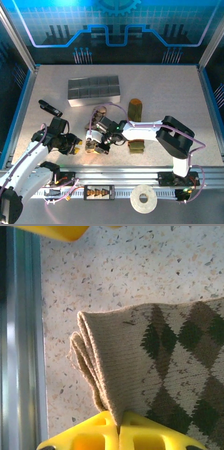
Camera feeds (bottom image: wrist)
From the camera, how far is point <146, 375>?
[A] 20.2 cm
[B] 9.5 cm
B
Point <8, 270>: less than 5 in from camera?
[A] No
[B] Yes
A
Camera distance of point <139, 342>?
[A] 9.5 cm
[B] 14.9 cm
A
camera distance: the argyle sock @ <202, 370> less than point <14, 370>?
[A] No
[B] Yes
B
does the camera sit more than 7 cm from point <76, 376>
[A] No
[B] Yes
B
